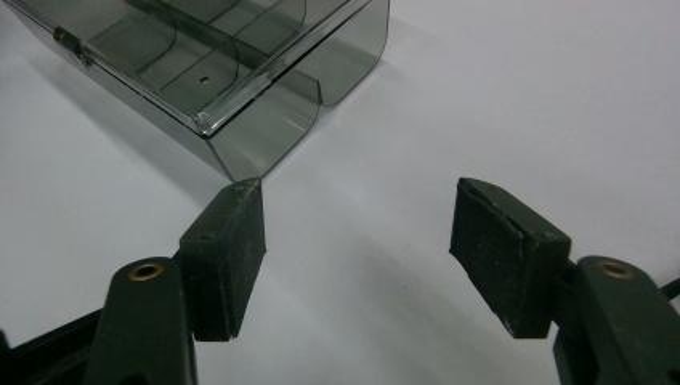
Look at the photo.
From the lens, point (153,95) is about 5 inches away.
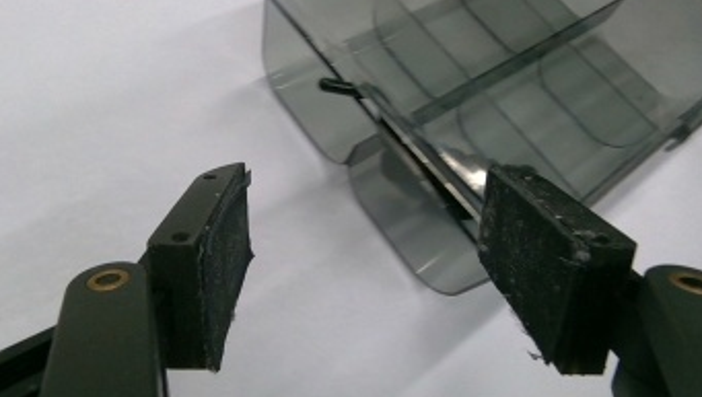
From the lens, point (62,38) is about 7 inches away.
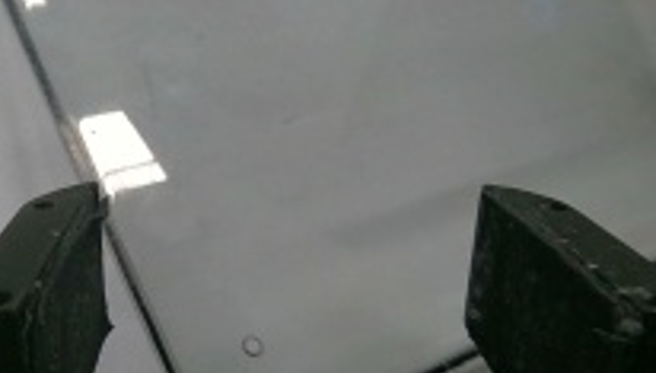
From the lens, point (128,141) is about 6 inches away.
